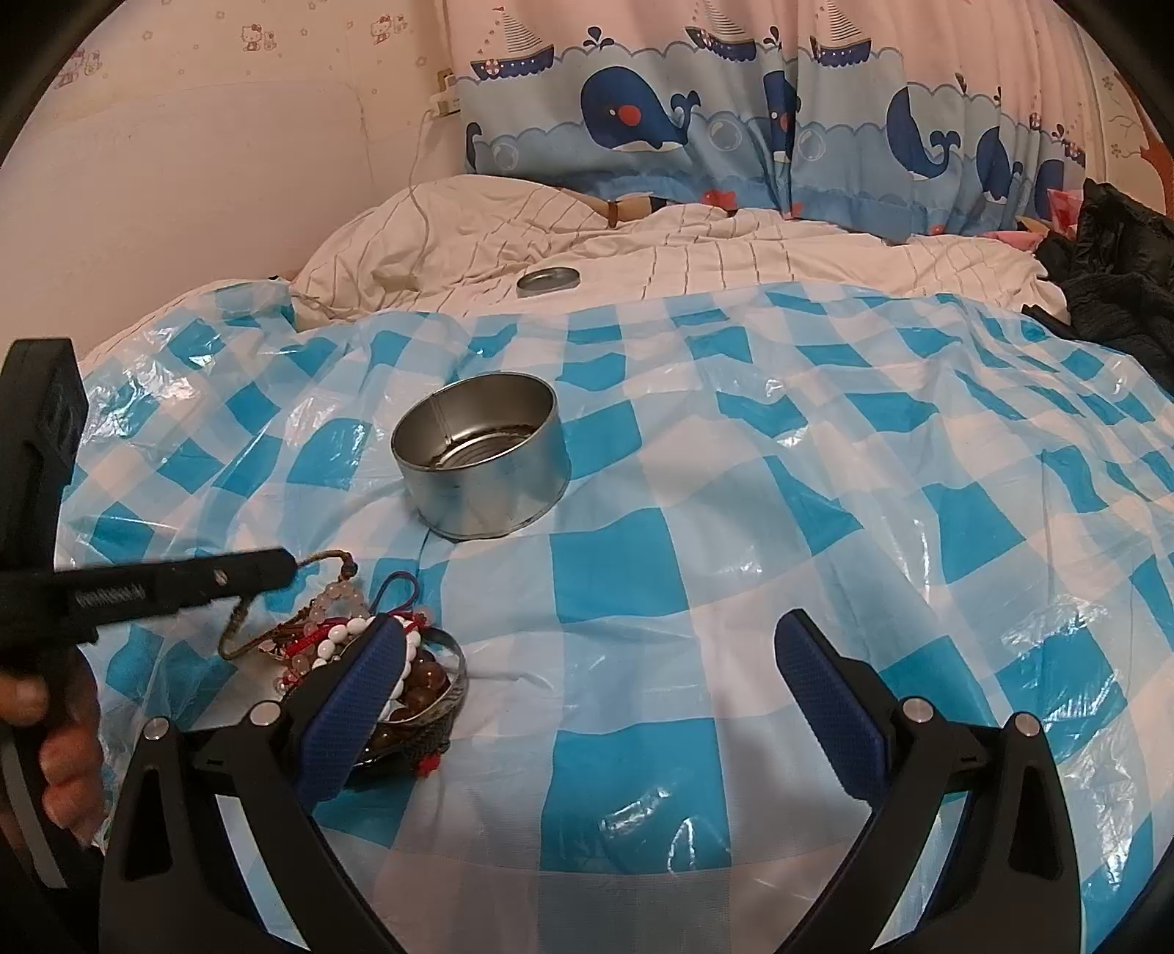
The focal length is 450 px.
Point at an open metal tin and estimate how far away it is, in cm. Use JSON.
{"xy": [483, 471], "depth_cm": 21.5}
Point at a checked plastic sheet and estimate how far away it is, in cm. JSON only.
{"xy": [733, 514], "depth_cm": 19.5}
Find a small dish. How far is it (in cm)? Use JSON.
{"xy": [440, 706], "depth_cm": 14.9}
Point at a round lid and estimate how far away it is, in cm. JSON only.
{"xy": [548, 279], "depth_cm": 65.9}
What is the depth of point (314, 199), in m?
0.760
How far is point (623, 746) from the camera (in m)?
0.134
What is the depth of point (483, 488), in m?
0.221
